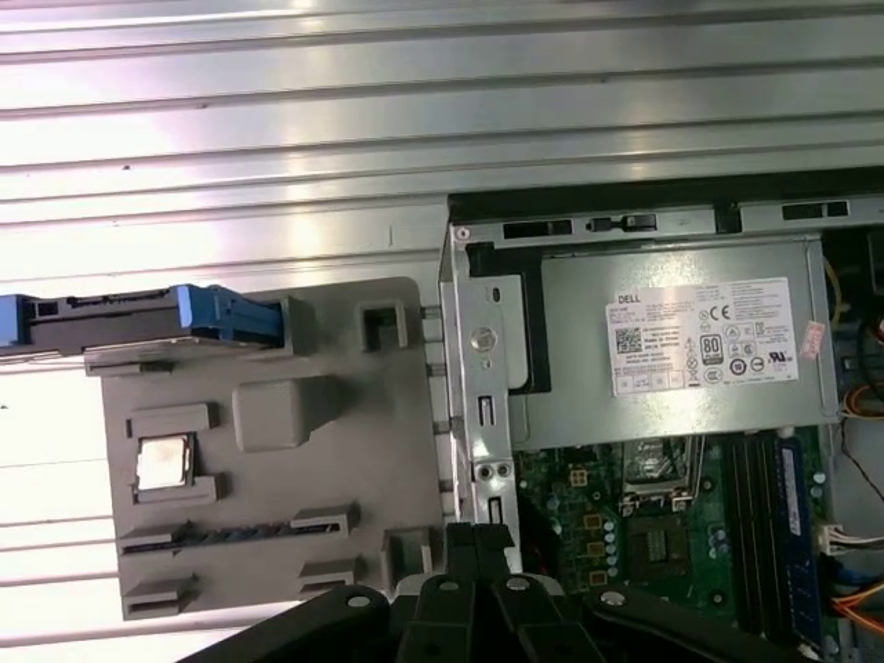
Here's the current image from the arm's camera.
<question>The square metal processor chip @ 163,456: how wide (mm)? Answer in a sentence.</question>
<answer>The estimated width of the square metal processor chip @ 163,456 is 35 mm.</answer>
